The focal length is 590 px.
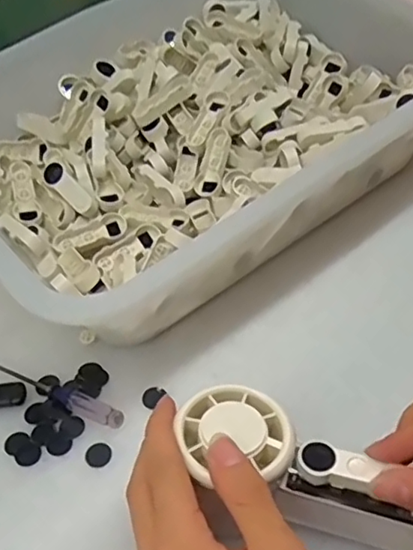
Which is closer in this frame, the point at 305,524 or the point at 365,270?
the point at 305,524

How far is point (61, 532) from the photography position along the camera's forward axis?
302 millimetres

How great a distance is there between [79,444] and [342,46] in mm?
378

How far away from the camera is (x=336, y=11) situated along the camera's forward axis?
1.648 ft

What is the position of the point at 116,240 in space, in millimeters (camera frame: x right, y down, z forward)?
(-60, -22, 401)

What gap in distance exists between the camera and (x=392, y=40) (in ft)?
1.54

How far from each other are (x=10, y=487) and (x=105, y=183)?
0.21 metres

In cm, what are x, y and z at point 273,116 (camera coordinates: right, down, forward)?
(4.7, -11.1, 43.9)

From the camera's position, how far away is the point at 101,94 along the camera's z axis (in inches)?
17.91

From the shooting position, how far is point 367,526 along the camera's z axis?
0.27 m

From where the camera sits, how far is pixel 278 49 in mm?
497

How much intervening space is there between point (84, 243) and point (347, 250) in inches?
7.16

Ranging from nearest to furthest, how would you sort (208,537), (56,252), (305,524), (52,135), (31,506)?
(208,537) → (305,524) → (31,506) → (56,252) → (52,135)

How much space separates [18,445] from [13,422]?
0.02 m

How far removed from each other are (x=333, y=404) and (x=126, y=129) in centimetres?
25.9

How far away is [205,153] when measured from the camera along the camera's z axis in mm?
434

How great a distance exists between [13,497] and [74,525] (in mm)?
41

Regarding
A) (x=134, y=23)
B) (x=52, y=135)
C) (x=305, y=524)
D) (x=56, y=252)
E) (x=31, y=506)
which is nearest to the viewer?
(x=305, y=524)

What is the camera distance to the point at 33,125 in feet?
1.52

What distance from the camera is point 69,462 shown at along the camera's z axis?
327 millimetres

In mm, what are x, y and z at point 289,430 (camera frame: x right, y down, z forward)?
(39, 73, 270)

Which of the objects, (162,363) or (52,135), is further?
(52,135)

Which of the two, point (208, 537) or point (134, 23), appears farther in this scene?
point (134, 23)
